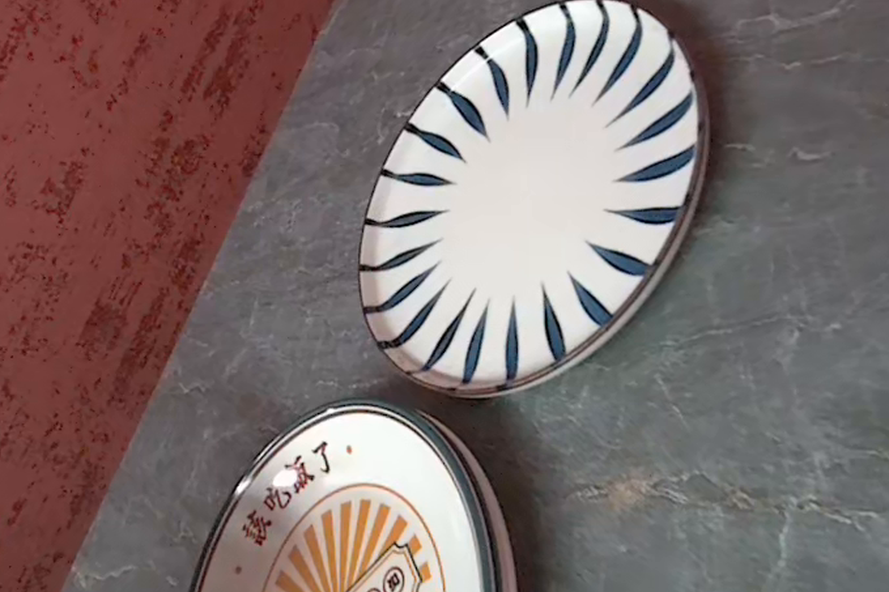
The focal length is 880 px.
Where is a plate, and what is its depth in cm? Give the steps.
Pixel: (540, 174)
Opposite edges: (422, 383), (645, 12)
Span in the image = sqrt((645 - 422)^2 + (383 - 12)^2) = 433 px
Real span: about 19.8 cm
Distance from the camera = focal length * real span / span in the image = 880 * 19.8 / 433 = 40.2 cm
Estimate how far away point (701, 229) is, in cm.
36.7
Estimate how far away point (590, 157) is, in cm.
41.8
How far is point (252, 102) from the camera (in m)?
0.727
